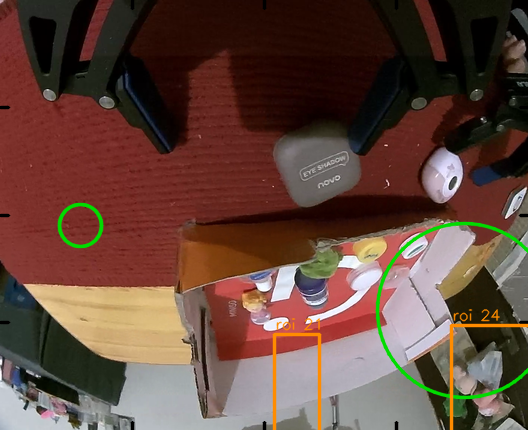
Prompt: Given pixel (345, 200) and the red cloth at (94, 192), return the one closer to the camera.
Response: red cloth at (94, 192)

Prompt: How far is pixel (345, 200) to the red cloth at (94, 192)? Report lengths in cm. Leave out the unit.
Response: 17.9

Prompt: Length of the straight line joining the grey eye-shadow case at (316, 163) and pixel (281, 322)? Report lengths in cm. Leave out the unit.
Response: 21.5

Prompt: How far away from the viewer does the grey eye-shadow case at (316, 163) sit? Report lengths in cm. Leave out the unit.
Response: 12.1

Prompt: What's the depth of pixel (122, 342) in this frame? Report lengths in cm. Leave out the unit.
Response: 26.9

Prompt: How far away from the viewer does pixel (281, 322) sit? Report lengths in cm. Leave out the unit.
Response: 26.5

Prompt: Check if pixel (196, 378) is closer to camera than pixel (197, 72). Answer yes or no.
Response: No.

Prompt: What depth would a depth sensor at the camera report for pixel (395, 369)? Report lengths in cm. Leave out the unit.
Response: 23.9

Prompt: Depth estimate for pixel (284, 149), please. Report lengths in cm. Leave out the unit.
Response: 11.6

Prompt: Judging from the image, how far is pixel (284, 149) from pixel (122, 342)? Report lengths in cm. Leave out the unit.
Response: 36.1

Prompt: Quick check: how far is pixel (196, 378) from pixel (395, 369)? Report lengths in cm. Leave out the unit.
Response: 28.4

